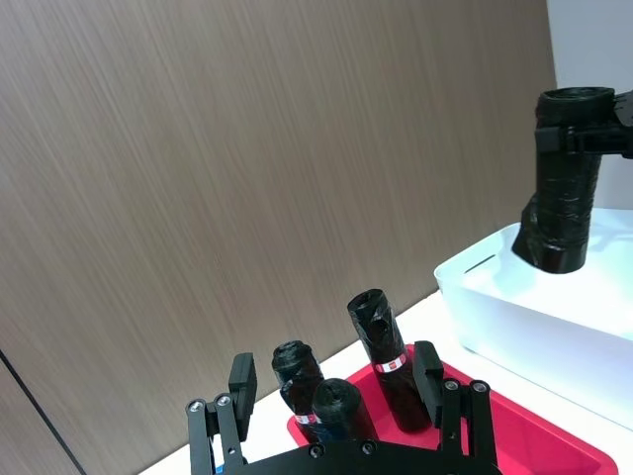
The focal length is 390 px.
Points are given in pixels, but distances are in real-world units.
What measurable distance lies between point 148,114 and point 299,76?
8.25 inches

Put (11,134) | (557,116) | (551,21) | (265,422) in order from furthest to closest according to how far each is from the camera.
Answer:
(551,21)
(265,422)
(11,134)
(557,116)

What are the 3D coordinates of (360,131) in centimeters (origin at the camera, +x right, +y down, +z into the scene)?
(6.5, -15.7, 60.3)

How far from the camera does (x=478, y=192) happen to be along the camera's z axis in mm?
728

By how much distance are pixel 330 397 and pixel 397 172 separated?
0.433m

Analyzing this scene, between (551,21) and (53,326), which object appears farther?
(551,21)

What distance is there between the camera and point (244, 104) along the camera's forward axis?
0.521m

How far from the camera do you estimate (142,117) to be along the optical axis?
0.469 m

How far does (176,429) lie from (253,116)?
1.449 feet

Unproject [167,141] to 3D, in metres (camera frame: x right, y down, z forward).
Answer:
(-0.188, -0.115, 0.484)

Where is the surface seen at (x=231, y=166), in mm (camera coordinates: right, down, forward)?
(-116, -89, 523)

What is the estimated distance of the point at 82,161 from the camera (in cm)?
44.7

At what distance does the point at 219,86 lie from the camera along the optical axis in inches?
19.81

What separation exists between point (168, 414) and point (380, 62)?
596 millimetres

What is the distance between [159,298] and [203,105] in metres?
0.254

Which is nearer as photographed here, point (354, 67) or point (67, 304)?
point (67, 304)

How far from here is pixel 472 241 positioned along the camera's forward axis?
73.9 centimetres

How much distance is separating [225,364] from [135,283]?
16.9cm

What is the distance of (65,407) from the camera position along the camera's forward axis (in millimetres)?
466

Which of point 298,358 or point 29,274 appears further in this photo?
point 29,274

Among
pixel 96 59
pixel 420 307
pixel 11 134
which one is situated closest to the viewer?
pixel 11 134

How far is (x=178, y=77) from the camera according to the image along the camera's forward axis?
481 millimetres

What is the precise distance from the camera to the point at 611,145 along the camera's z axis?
1.022 ft
